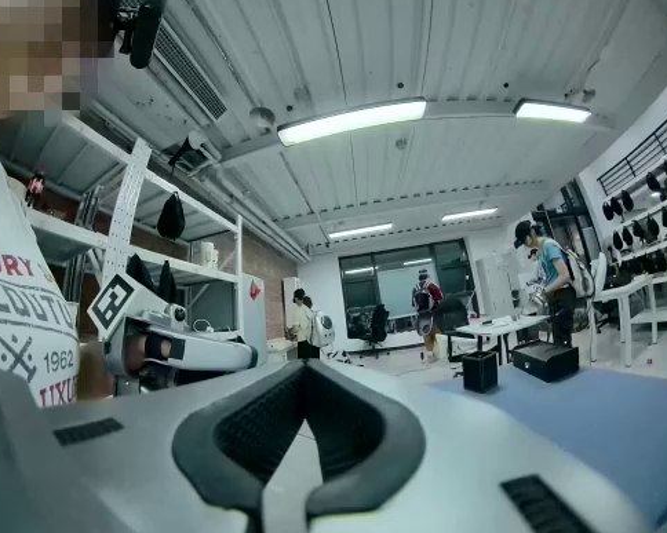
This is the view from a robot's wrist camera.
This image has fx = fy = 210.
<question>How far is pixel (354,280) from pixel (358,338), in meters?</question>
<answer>1.29</answer>
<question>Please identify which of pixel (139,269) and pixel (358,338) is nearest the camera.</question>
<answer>pixel (139,269)</answer>
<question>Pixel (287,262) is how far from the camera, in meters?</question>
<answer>4.57</answer>
